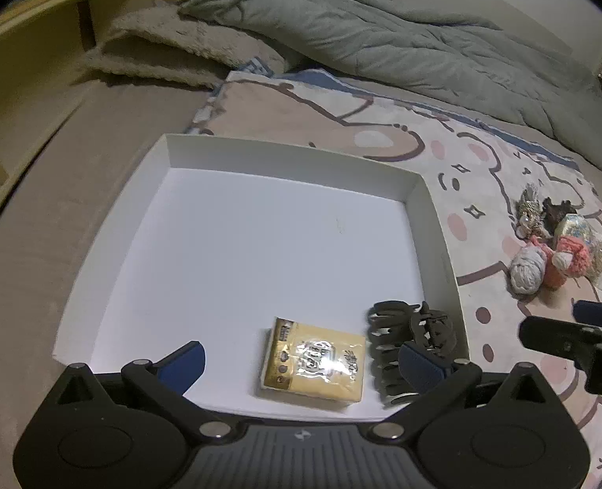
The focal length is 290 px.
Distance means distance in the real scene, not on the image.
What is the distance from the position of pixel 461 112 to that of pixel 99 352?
808mm

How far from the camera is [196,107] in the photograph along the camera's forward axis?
1.597ft

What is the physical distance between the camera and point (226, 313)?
244 mm

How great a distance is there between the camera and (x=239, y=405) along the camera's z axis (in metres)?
0.199

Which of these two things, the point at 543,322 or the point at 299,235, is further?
the point at 299,235

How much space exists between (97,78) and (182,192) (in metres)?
0.529

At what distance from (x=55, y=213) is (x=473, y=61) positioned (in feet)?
3.380

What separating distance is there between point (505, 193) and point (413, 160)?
0.177 meters

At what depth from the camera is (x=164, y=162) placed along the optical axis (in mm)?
324

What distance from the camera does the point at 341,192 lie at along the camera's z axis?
35.8 cm

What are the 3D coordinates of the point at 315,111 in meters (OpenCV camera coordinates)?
(0.025, -0.227, 0.469)

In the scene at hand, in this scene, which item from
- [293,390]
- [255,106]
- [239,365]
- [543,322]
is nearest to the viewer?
[543,322]

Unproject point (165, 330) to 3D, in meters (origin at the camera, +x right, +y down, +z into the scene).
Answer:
(-0.115, 0.070, 0.225)

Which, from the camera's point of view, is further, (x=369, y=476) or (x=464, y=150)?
(x=464, y=150)

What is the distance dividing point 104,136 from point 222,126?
0.230 m

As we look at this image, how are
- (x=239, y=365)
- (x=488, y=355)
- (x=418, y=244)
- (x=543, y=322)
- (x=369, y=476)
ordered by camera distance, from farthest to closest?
1. (x=418, y=244)
2. (x=488, y=355)
3. (x=239, y=365)
4. (x=543, y=322)
5. (x=369, y=476)

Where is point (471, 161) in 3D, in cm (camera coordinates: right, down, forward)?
(29.7, -15.6, 44.8)

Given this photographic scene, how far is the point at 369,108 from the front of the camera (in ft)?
1.605

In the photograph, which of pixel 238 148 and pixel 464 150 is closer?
pixel 238 148

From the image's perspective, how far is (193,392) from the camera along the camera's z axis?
0.200 meters

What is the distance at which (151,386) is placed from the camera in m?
0.075

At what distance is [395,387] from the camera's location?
213mm

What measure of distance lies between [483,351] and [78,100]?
823mm
